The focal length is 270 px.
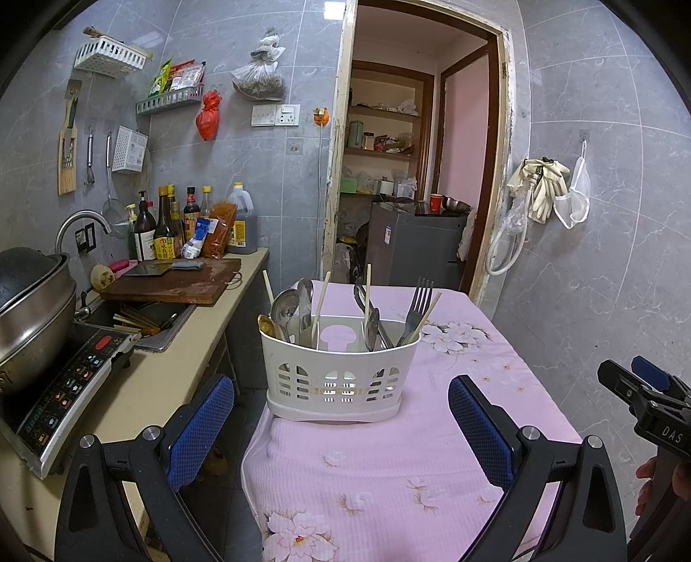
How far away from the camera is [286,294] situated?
0.972ft

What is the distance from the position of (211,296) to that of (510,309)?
116.8 centimetres

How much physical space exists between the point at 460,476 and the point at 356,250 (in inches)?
75.93

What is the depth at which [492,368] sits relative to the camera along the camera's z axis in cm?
43.4

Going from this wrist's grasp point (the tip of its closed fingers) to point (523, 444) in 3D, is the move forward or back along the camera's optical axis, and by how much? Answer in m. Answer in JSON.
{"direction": "back", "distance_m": 0.073}

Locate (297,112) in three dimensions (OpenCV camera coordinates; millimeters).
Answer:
(-152, -652, 742)

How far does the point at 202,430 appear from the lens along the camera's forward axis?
7.7 centimetres

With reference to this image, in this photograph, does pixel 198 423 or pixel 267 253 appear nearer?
pixel 198 423

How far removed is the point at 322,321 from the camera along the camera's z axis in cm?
33.7

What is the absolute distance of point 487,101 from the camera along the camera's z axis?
103.4cm

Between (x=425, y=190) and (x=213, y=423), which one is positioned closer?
(x=213, y=423)

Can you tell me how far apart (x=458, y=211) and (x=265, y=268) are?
1134mm

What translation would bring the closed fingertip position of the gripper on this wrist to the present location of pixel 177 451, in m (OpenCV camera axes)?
(-0.049, 0.010, -0.071)

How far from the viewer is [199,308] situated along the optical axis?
1.732 feet

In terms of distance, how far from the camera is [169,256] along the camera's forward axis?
73.2cm

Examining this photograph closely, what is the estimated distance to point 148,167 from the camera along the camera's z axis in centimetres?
72.2

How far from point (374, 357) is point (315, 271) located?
78.5 centimetres

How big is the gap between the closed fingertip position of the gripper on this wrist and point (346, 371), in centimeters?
15.8

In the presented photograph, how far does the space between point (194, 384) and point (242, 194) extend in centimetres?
67.6

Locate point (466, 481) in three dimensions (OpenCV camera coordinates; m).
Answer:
(0.149, 0.214, 0.237)

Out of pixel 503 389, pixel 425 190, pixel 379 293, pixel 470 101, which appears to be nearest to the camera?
pixel 503 389

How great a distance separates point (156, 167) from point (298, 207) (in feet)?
2.04

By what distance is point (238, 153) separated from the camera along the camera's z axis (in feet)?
2.59

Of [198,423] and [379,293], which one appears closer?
[198,423]

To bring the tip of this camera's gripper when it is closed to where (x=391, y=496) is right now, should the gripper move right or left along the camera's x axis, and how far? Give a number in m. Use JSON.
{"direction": "right", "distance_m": 0.055}

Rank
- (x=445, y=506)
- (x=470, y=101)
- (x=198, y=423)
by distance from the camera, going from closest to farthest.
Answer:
(x=198, y=423) < (x=445, y=506) < (x=470, y=101)

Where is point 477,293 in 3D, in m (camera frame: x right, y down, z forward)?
(0.643, -0.039, 1.138)
